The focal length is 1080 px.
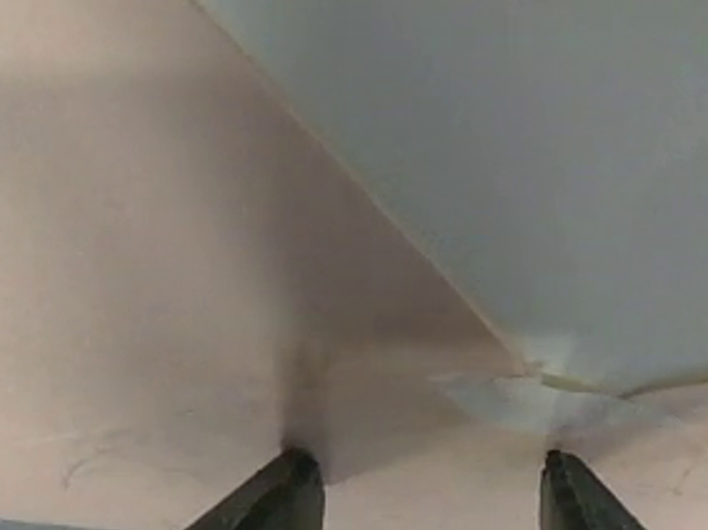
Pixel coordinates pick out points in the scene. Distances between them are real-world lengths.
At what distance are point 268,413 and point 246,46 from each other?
0.200 feet

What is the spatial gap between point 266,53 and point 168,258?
31 millimetres

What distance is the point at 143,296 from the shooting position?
0.391 feet

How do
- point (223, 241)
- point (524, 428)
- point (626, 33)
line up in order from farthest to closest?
point (524, 428)
point (223, 241)
point (626, 33)

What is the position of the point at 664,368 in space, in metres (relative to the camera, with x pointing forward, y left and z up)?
(0.131, -0.039, -0.013)

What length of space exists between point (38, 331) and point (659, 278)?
2.72 inches

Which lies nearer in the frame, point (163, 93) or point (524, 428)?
point (163, 93)

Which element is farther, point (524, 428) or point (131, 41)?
point (524, 428)

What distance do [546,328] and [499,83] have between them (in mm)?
39

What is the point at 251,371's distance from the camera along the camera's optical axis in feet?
0.430

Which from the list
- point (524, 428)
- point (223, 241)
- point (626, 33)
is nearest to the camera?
point (626, 33)

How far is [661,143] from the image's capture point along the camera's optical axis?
0.099 m

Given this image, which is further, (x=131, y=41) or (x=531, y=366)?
(x=531, y=366)

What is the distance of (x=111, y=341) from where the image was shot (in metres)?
0.126

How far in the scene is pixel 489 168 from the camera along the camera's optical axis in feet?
0.334

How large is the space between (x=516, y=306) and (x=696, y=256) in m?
0.021

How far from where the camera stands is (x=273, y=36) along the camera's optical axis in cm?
9.0

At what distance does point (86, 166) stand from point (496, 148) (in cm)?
3.8

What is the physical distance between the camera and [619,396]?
0.448ft

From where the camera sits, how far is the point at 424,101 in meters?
0.095

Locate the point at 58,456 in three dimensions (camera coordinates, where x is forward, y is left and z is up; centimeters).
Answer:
(14.8, 3.9, -2.6)

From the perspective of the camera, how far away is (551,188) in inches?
4.11

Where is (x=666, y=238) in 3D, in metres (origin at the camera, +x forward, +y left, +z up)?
(0.110, -0.033, 0.003)
